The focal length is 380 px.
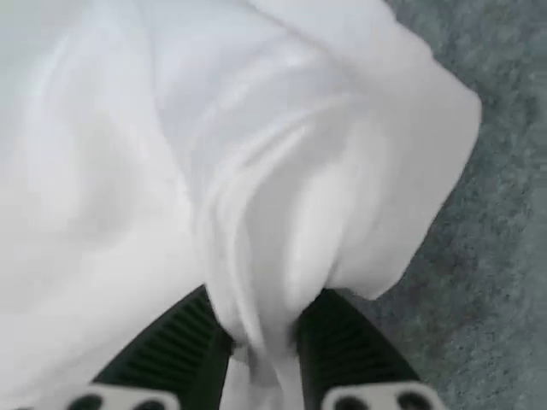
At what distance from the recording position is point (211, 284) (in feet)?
0.389

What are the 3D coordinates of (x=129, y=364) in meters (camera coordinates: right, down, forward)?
(-0.032, 0.034, 0.082)

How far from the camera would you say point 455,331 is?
0.656 feet

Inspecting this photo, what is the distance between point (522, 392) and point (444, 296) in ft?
0.346

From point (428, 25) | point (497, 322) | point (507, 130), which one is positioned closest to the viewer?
point (428, 25)

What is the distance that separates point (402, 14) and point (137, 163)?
108 millimetres

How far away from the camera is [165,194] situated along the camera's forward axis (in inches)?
5.44

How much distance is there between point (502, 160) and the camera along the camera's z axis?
175 millimetres

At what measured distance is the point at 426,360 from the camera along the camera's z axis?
20.4 cm

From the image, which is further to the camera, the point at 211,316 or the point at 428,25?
the point at 428,25

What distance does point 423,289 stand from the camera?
7.32 inches

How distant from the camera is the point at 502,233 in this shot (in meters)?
0.189

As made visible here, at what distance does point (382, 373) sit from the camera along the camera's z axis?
0.082 metres

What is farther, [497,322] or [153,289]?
[497,322]

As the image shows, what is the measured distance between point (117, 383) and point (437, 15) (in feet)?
0.512

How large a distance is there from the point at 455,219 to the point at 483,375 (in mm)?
101

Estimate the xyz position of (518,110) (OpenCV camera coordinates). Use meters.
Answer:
(0.103, -0.041, 0.168)

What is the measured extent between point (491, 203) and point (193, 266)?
138 mm

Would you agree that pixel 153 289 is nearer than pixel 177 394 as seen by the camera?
No

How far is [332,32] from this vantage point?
129 mm

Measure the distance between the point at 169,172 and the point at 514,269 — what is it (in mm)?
175

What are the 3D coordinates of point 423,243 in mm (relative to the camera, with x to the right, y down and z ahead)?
(65, 17, 177)

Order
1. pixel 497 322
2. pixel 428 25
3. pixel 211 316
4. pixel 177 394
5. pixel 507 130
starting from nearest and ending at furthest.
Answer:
pixel 177 394, pixel 211 316, pixel 428 25, pixel 507 130, pixel 497 322
